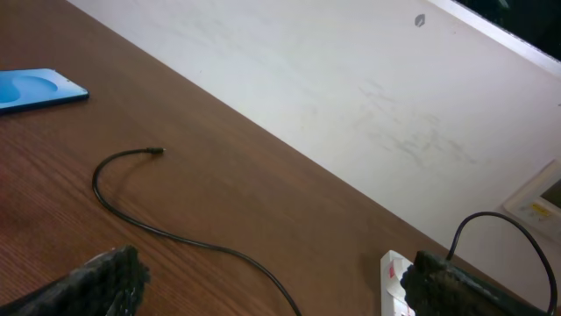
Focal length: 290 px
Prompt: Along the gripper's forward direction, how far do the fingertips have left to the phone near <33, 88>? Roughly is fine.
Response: 29cm

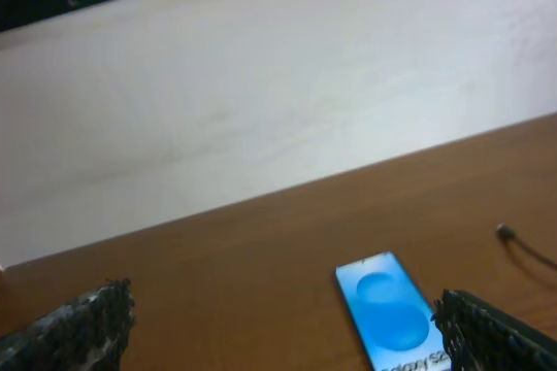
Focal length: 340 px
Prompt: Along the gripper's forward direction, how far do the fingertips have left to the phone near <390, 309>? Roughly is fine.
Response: 18cm

